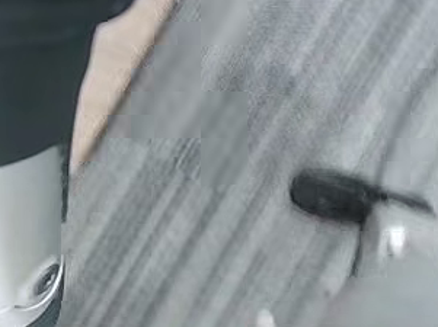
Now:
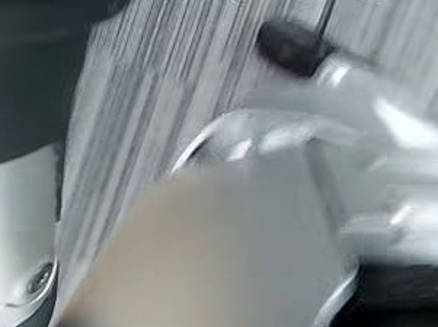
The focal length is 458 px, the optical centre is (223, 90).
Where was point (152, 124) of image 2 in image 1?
[170, 228]
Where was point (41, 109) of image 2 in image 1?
on the gripper
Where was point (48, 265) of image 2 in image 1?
on the gripper
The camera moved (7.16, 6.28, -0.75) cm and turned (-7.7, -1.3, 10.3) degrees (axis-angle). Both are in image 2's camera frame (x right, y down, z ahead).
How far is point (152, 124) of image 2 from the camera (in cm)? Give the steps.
In image 1: (170, 228)
Lens distortion: small
With the camera's turn undone = (170, 228) rotated by (7.7, 1.3, -10.3) degrees = (201, 169)
Shift in x = 201 - 152 = 49 px
Pixels from centre = 201 - 223 = -22 px
Depth = (focal length · move right - pixels from centre · move ahead) / shift = (458 · 7.16 - (-22) · (-0.75)) / 49 = (3279.28 - 16.5) / 49 = 3262.78 / 49 = 66.6 cm
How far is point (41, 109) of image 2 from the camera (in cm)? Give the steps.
In image 1: it moves with the camera, so can't triangulate
Depth ≈ 6.6 cm
